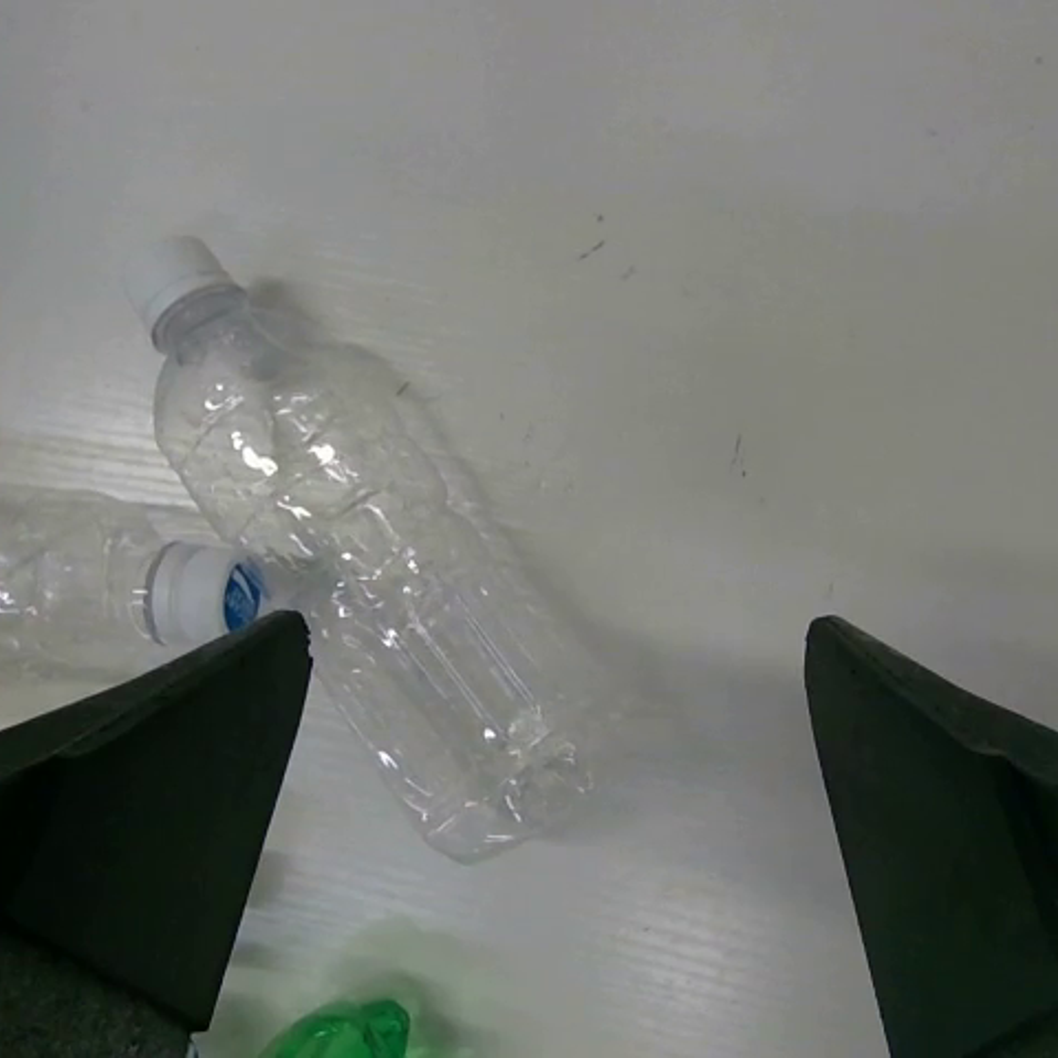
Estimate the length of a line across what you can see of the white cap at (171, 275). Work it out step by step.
Physical size ~ 2.9 cm
Endpoints: (131, 299), (211, 253)
Size in the image = sqrt((211 - 131)**2 + (299 - 253)**2) = 92 px
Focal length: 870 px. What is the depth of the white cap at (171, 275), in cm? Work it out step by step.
Depth = focal length * physical size / size in the image = 870 * 2.9 / 92 = 27.4 cm
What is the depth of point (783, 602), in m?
0.290
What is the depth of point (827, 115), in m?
0.295
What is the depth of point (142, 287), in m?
0.268
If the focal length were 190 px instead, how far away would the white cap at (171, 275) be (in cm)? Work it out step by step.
Depth = focal length * physical size / size in the image = 190 * 2.9 / 92 = 6.0 cm
